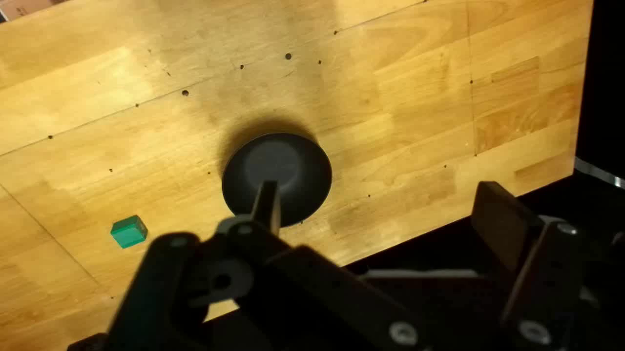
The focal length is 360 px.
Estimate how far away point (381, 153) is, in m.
0.641
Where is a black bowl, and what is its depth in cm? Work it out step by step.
Position in the image: (283, 157)
Edge pixels: (227, 164), (328, 190)
Apparent size = sqrt((328 - 227)**2 + (190 - 164)**2) = 104 px
Real size ~ 17.2 cm
Depth = focal length * real size / apparent size = 360 * 17.2 / 104 = 59.5 cm
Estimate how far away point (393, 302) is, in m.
0.074
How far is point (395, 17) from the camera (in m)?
0.544
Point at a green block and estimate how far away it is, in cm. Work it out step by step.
Position in the image: (129, 232)
Edge pixels: (124, 219), (134, 244)
Apparent size = sqrt((134 - 124)**2 + (244 - 219)**2) = 27 px
Real size ~ 4.5 cm
Depth = focal length * real size / apparent size = 360 * 4.5 / 27 = 60.0 cm
